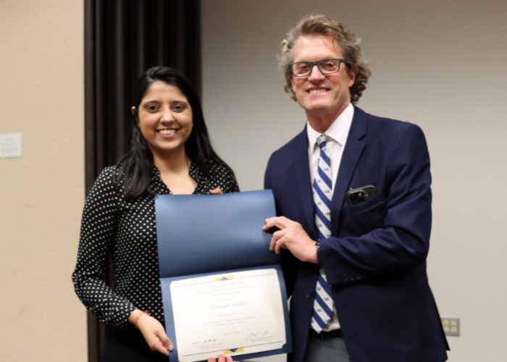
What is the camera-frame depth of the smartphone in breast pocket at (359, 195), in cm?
152.8
